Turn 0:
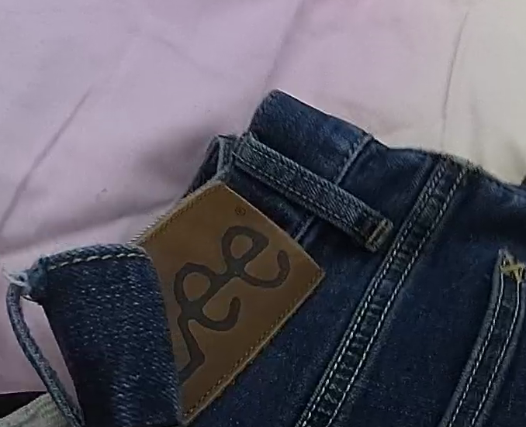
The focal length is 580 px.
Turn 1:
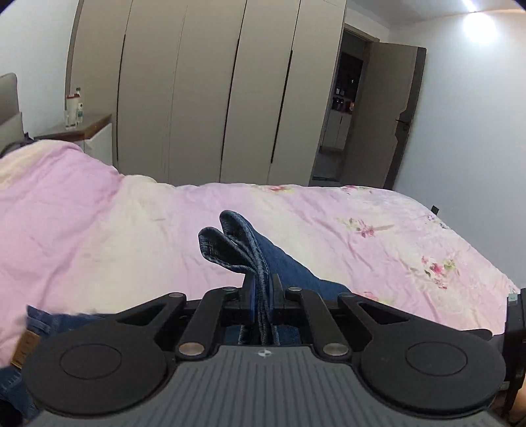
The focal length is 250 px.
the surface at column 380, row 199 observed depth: 42.3 inches
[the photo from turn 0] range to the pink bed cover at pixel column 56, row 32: 9.1 inches
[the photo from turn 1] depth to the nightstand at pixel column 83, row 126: 39.2 inches
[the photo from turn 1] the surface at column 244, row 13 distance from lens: 52.9 inches
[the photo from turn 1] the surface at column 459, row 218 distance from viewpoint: 68.4 inches
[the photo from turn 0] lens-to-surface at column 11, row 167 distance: 8.2 inches
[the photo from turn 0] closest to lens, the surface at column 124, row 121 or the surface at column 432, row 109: the surface at column 124, row 121
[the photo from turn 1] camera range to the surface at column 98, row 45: 44.3 inches
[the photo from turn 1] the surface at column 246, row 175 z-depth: 82.2 inches
